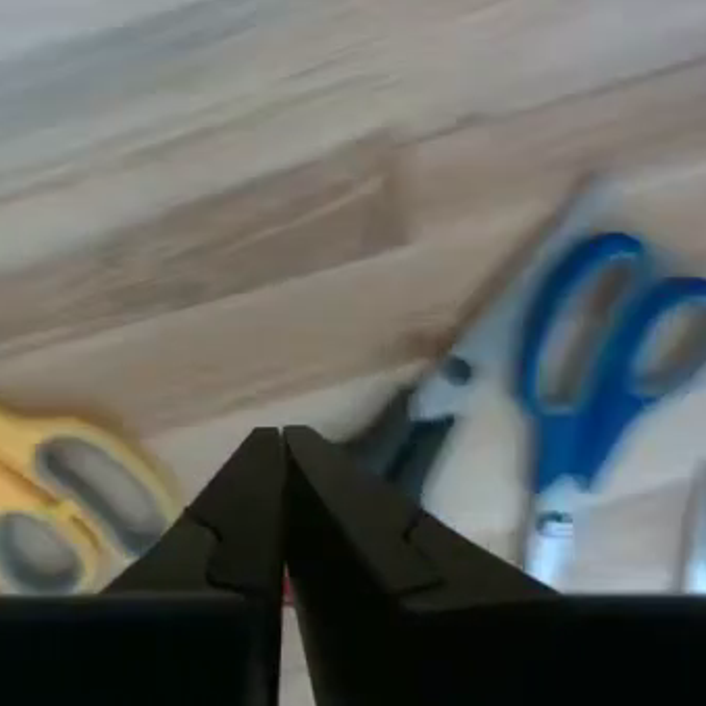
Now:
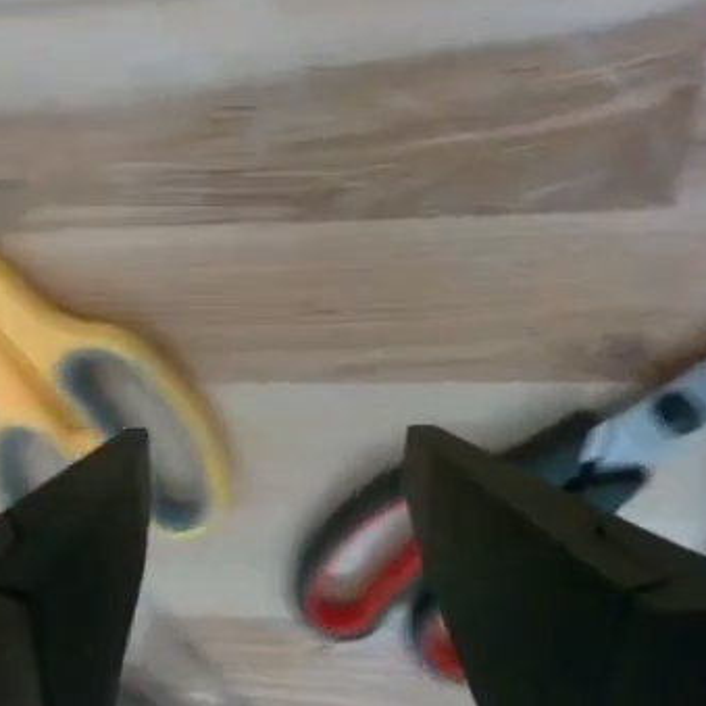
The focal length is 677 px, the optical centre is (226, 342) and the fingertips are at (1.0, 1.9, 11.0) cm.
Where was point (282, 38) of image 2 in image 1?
[139, 195]
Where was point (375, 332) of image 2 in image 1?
[253, 369]
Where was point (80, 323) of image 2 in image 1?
[41, 421]
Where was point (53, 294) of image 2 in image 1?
[18, 404]
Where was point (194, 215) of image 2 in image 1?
[110, 322]
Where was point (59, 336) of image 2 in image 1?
[27, 434]
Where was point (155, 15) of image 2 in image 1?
[52, 199]
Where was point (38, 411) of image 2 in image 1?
[20, 496]
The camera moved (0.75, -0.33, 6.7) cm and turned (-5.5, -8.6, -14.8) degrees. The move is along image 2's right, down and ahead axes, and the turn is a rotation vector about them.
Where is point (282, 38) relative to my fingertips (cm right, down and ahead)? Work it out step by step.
In image 1: (139, 195)
Lens distortion: small
Corrected for the turn = (139, 195) rotated by (5.5, 8.6, 14.8) degrees = (289, 122)
Disparity in y = 122 - 38 = 84 px
Pixels from centre = 122 - 342 = -220 px
Depth = (focal length × move down - pixels from centre × move ahead) / disparity = (677 × (-0.33) - (-220) × 6.7) / 84 = (-223.41 - (-1474)) / 84 = 1250.59 / 84 = 14.9 cm
Right of the camera = (x - centre x) × depth / focal length = (282 - 226) × 14.9 / 677 = 1.2 cm
Down from the camera = (y - centre y) × depth / focal length = (38 - 342) × 14.9 / 677 = -6.7 cm
Offset = (right, down, depth) - fingertips = (1.2, -6.7, 14.9) - (1.0, 1.9, 11.0) = (0.2, -8.6, 3.9) cm
If I closed now, would that point be between the fingertips? no
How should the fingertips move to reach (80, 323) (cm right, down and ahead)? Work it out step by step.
In image 1: (41, 421)
Lens distortion: small
Corrected for the turn = (41, 421) rotated by (5.5, 8.6, 14.8) degrees = (141, 320)
Disparity in x = 141 - 80 = 61 px
Pixels from centre = 141 - 226 = -85 px
Depth = (focal length × move right - pixels from centre × move ahead) / disparity = (677 × 0.75 - (-85) × 6.7) / 61 = (507.75 - (-569.5)) / 61 = 1077.25 / 61 = 17.7 cm
Right of the camera = (x - centre x) × depth / focal length = (80 - 226) × 17.7 / 677 = -3.8 cm
Down from the camera = (y - centre y) × depth / focal length = (323 - 342) × 17.7 / 677 = -0.5 cm
Offset = (right, down, depth) - fingertips = (-3.8, -0.5, 17.7) - (1.0, 1.9, 11.0) = (-4.8, -2.4, 6.7) cm
If I closed now, would that point be between the fingertips? no
